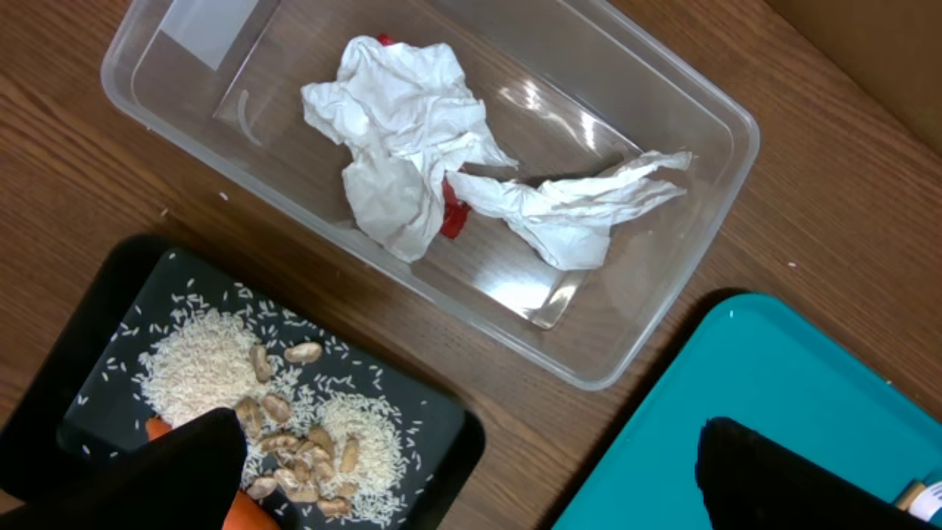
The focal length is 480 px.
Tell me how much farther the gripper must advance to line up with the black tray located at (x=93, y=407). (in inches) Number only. 7.1
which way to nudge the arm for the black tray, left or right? left
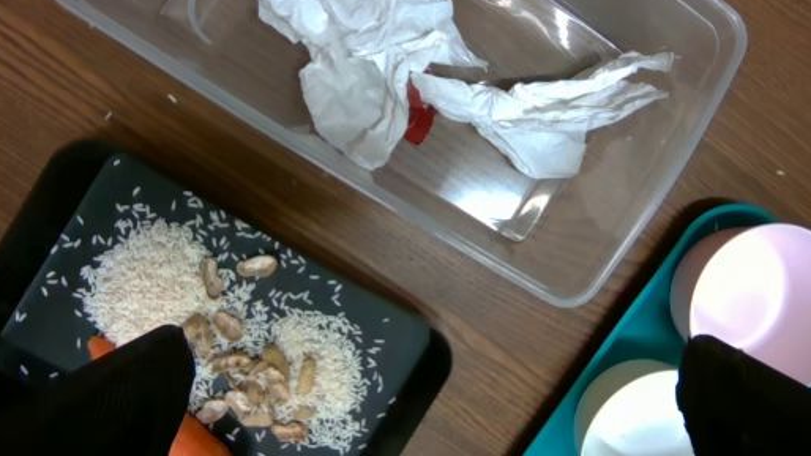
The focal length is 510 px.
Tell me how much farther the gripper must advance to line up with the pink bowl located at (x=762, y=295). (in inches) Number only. 9.2
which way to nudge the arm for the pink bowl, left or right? right
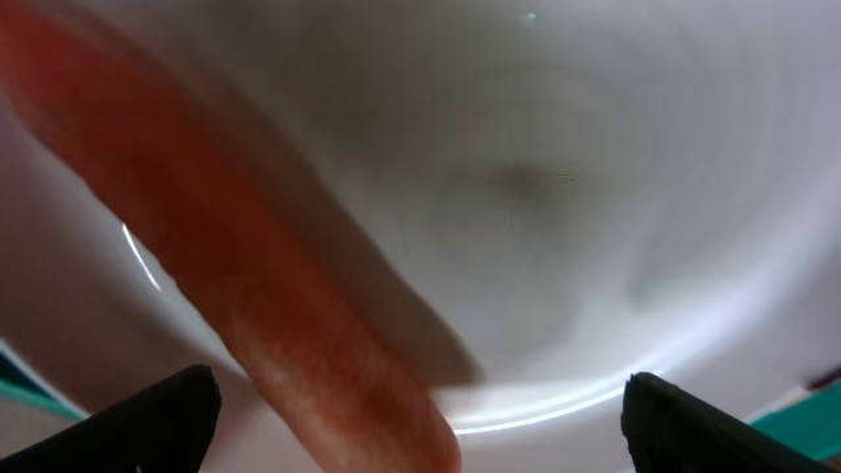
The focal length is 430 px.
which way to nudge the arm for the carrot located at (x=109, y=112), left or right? left
